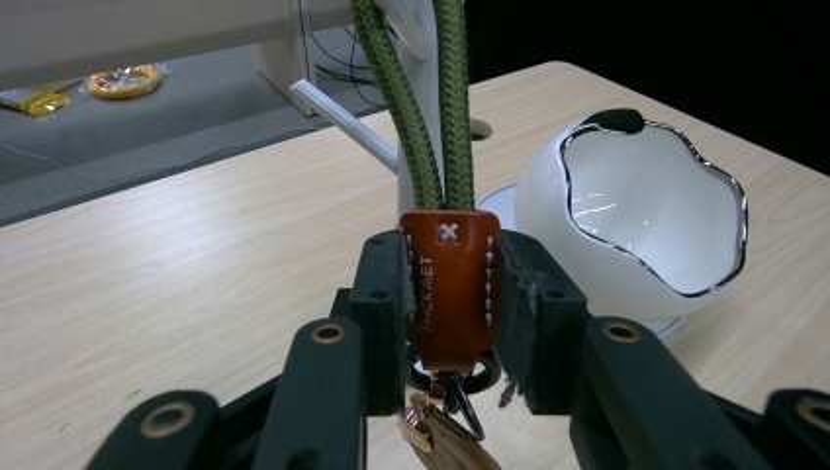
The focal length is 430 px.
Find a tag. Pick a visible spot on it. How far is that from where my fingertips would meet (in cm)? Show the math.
Where the fingertips would meet: pixel (451, 263), depth ≈ 11.4 cm
Tag: pixel (451, 237), depth ≈ 9.9 cm
Forward = object depth - fingertip depth = 9.9 - 11.4 = -1.5 cm
Right of the fingertips ≈ -0.1 cm
Down from the fingertips ≈ -0.7 cm
Distance = √(forward² + right² + down²) = √((-1.5)² + (-0.1)² + (-0.7)²) = 1.7 cm
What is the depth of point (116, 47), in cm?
121.3
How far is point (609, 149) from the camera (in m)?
0.287
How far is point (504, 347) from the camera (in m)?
0.092
